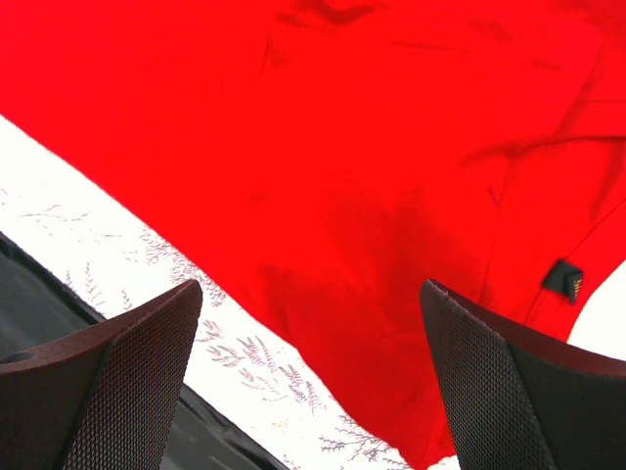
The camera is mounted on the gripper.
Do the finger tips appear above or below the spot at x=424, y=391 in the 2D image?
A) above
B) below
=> A
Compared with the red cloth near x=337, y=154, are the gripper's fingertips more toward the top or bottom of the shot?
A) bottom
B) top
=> A
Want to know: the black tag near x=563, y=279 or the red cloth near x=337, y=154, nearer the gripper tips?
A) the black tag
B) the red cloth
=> B
